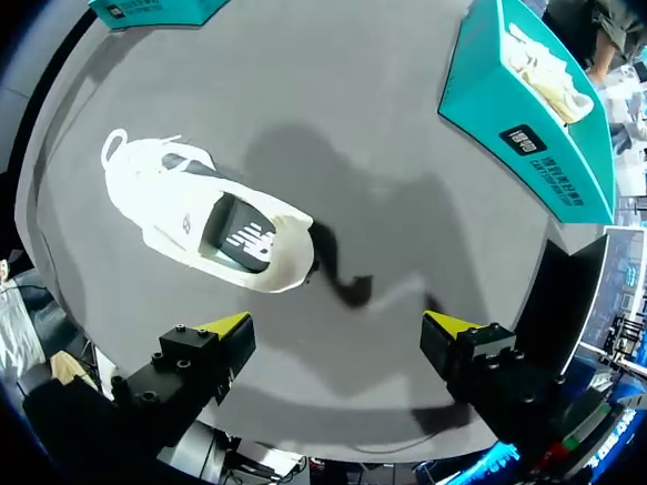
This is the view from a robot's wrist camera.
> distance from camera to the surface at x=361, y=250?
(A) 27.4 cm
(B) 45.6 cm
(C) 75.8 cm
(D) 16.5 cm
A
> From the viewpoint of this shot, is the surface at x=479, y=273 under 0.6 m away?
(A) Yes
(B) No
A
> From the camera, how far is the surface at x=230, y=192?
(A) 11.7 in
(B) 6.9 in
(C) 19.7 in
B
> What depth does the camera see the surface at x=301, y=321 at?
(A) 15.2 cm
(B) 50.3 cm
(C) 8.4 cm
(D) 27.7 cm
D
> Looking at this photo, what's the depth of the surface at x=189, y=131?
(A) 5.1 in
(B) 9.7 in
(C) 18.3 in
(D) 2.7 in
B
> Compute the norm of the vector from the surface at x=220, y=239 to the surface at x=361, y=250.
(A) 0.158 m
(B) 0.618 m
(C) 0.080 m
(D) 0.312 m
A
